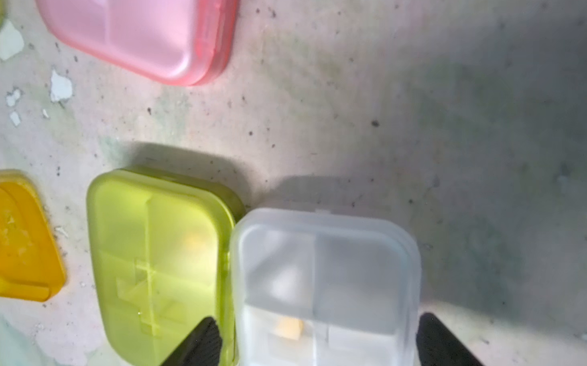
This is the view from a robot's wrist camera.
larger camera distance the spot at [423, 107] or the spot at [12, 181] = spot at [12, 181]
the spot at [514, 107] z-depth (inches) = 3.1
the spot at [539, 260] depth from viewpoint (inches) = 3.5
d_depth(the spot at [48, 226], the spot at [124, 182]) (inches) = 2.2
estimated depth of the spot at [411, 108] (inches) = 3.5
